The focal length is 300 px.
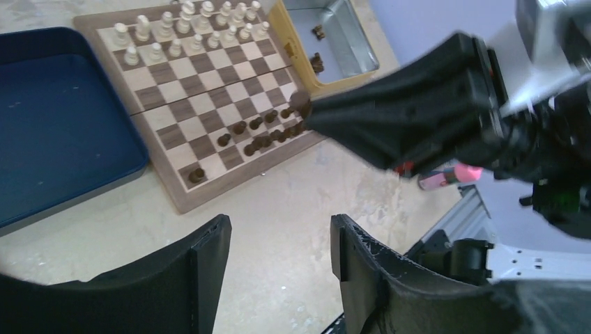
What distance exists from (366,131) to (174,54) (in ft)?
1.10

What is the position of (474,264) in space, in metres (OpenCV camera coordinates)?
(0.286, 0.154, 0.485)

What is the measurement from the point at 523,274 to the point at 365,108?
1.302 feet

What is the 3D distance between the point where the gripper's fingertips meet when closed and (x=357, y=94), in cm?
12.3

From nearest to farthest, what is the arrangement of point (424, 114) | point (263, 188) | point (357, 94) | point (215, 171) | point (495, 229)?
point (424, 114)
point (357, 94)
point (215, 171)
point (263, 188)
point (495, 229)

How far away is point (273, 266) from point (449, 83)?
36.8 centimetres

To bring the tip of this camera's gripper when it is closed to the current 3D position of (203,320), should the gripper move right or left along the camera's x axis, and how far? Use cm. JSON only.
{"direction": "left", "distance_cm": 2.6}

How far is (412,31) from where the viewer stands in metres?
0.74

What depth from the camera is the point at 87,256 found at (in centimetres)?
34.8

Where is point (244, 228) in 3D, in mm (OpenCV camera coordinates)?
(-83, 89, 452)

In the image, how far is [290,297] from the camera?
46.4 centimetres

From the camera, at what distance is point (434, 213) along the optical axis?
682 mm

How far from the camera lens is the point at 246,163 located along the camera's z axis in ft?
1.48

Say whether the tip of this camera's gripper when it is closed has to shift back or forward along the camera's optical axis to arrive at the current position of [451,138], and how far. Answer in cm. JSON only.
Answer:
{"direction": "forward", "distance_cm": 5.5}

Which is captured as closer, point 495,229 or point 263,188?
point 263,188

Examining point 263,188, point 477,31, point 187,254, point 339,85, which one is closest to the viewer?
point 187,254

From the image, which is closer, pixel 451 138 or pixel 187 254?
pixel 187 254

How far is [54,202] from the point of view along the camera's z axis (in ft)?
0.99

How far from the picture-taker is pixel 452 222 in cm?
70.2

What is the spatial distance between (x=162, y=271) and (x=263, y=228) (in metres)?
0.40

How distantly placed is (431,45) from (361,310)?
0.77m

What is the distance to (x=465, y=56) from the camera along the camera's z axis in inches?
7.40

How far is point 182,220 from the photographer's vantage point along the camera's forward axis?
1.343 ft

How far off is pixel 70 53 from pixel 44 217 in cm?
20.8

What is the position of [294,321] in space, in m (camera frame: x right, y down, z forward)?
(-0.009, 0.233, 0.458)

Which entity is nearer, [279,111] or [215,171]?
[215,171]

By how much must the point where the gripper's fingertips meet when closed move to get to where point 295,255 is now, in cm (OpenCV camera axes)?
(0.1, 11.4, 33.6)
